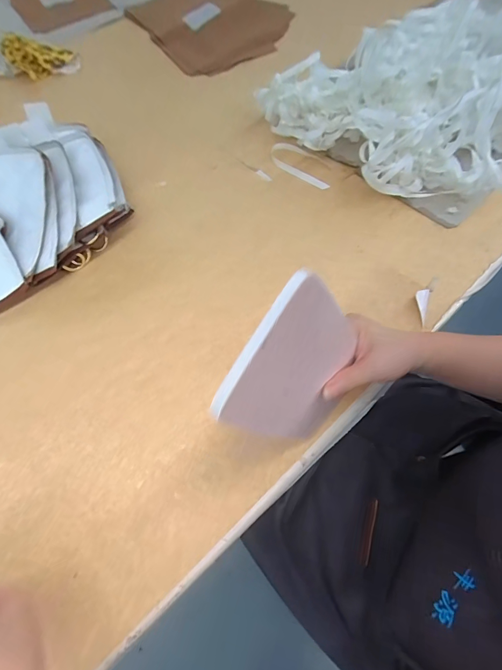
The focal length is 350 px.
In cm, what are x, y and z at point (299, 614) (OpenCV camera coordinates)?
(5.8, 33.9, 41.9)

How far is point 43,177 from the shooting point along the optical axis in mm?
437

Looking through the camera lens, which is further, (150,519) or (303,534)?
(303,534)

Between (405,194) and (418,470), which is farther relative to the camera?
(405,194)

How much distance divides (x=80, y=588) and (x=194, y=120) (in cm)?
64.6

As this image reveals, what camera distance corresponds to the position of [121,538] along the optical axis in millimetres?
332

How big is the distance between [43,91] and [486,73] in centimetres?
71.2

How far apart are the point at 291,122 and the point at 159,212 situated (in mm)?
241

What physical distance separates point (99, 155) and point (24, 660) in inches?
21.33

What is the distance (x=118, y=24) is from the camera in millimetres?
692

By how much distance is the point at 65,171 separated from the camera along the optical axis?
464 millimetres

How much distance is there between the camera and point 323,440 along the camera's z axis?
361mm

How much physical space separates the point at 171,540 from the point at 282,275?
0.32 m

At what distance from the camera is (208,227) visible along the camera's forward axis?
0.49 m

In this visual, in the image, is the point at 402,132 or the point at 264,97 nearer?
the point at 402,132

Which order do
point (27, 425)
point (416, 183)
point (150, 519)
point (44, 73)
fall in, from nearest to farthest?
1. point (150, 519)
2. point (27, 425)
3. point (416, 183)
4. point (44, 73)

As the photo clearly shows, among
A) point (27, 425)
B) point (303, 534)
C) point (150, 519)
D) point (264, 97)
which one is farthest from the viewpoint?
point (264, 97)

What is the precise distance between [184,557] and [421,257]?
43.0 cm

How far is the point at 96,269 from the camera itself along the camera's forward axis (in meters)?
0.47

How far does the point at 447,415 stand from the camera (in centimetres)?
43.3

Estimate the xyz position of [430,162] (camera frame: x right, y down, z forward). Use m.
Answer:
(0.232, -0.224, 0.448)

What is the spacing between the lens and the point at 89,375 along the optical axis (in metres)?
0.40

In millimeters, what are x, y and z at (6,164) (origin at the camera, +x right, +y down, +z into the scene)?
(-317, -221, 448)
